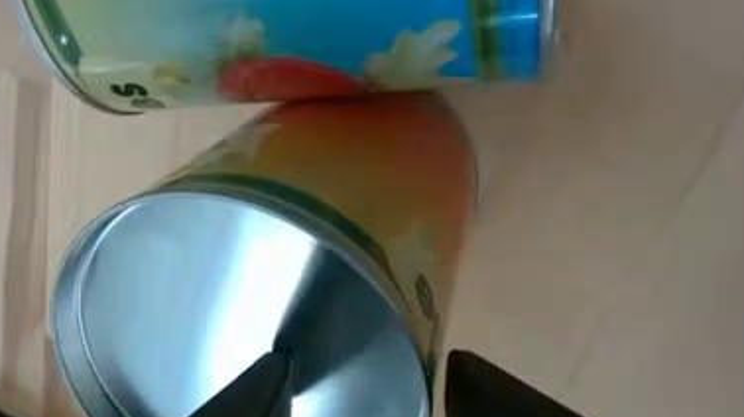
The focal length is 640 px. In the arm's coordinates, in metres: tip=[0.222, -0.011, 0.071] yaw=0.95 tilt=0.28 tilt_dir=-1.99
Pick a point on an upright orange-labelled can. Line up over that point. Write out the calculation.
Upright orange-labelled can: at (193, 297)
Going straight down, the gripper lands at: (365, 375)
Offset right in the picture ~ -0.027 m
Offset up in the picture ~ 0.015 m
Picture right, in the arm's axes = (cos(yaw), sin(yaw)) = (cos(0.95), sin(0.95)) = (0.582, 0.813)
Picture up, in the arm's axes = (-sin(yaw), cos(yaw)) = (-0.813, 0.582)
Move = offset right * picture right + offset up * picture up = -0.027 * (0.582, 0.813) + 0.015 * (-0.813, 0.582) = (-0.028, -0.013) m
New position = tip + move = (0.222, -0.011) + (-0.028, -0.013) = (0.194, -0.024) m
Distance to move = sqrt((-0.028)**2 + (-0.013)**2) = 0.031 m
Lined up to begin with (within 0.02 m)? 0.031 >= 0.02, so no
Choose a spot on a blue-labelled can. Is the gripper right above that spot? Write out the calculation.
Blue-labelled can: at (284, 2)
Going straight down, the gripper lands at: (365, 375)
Offset right in the picture ~ -0.019 m
Offset up in the picture ~ 0.059 m
Picture right, in the arm's axes = (cos(yaw), sin(yaw)) = (cos(0.95), sin(0.95)) = (0.582, 0.813)
Picture up, in the arm's axes = (-sin(yaw), cos(yaw)) = (-0.813, 0.582)
Move = offset right * picture right + offset up * picture up = -0.019 * (0.582, 0.813) + 0.059 * (-0.813, 0.582) = (-0.059, 0.019) m
New position = tip + move = (0.222, -0.011) + (-0.059, 0.019) = (0.163, 0.008) m
Distance to move = sqrt((-0.059)**2 + 0.019**2) = 0.062 m
Lined up (within 0.02 m)? 0.062 >= 0.02, so no
